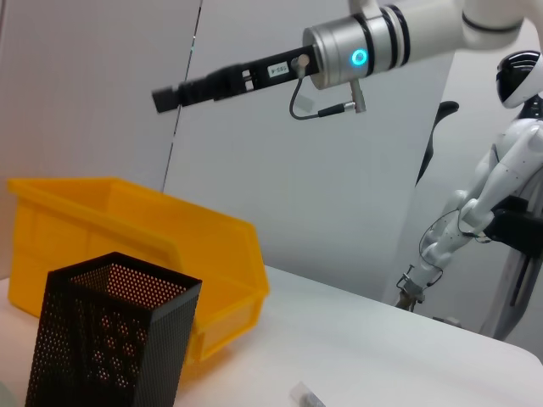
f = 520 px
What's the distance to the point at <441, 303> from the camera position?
Somewhere near 230.2 centimeters.
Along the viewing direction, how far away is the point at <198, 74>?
Around 83.3 centimeters.
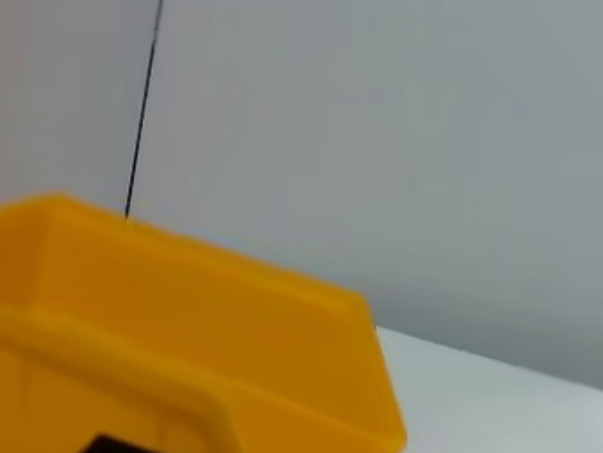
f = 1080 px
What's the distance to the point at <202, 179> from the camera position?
Somewhere near 84.2 centimeters.
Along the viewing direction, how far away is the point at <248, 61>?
Around 81.3 centimeters.
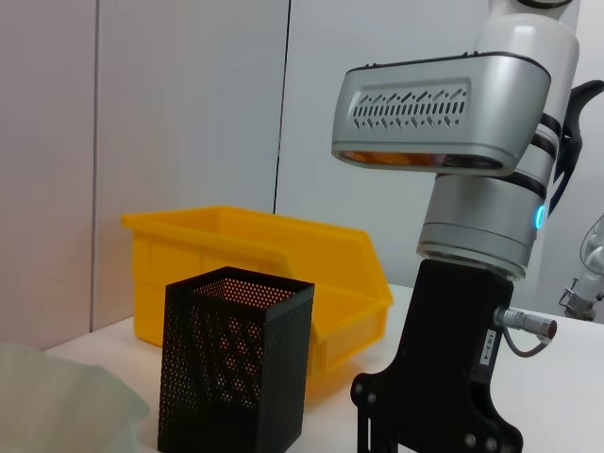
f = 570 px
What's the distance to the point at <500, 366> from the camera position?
Somewhere near 55.8 centimeters.
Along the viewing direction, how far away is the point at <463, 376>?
Around 25.1 centimeters.
